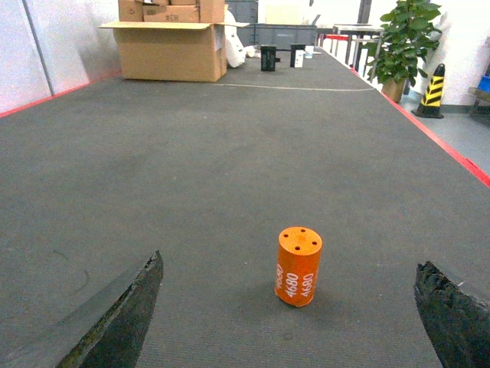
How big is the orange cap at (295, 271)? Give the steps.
Physical span ≈ 8.9 cm
Edge pixels: (289, 305), (303, 227)
Span in pixels = √((303 − 289)² + (305 − 227)²) = 79 px
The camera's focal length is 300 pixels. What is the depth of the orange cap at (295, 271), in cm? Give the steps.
Depth = focal length × physical span / span in pixels = 300 × 8.9 / 79 = 33.8 cm
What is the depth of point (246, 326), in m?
0.316
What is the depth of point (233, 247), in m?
0.425
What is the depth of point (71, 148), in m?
0.727
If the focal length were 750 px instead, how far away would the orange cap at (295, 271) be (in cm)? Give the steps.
Depth = focal length × physical span / span in pixels = 750 × 8.9 / 79 = 84.5 cm
